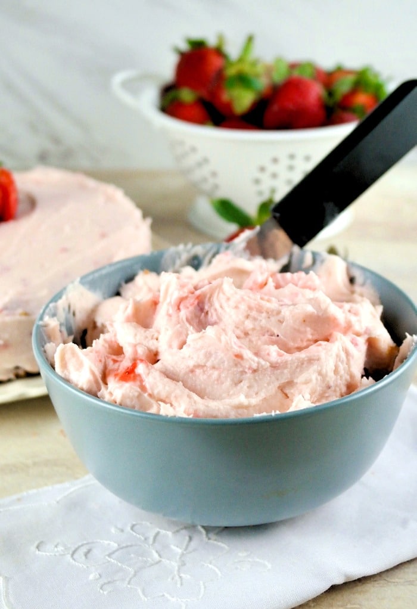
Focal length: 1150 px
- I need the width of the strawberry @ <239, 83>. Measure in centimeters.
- Around 2.9 centimeters across.
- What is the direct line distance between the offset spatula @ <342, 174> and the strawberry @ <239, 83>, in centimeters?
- I get 17.7 centimeters.
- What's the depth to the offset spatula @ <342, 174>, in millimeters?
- Looks like 514 millimeters.
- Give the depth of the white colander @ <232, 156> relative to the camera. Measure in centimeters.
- I'd say 67.8 centimeters.
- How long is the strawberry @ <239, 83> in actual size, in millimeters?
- 50 millimeters or so.
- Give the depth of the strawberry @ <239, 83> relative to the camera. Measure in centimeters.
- The strawberry @ <239, 83> sits about 67.1 centimeters away.
